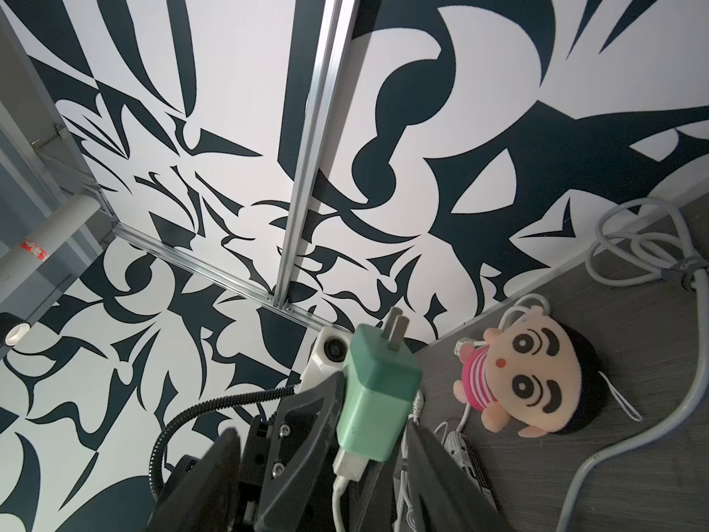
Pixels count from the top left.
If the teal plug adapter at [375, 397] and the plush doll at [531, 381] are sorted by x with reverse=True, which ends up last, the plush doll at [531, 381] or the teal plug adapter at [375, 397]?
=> the teal plug adapter
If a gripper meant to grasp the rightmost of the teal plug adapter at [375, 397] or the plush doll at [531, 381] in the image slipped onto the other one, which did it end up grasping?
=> the teal plug adapter
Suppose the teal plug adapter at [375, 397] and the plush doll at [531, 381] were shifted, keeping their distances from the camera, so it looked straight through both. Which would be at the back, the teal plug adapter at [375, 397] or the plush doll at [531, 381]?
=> the plush doll
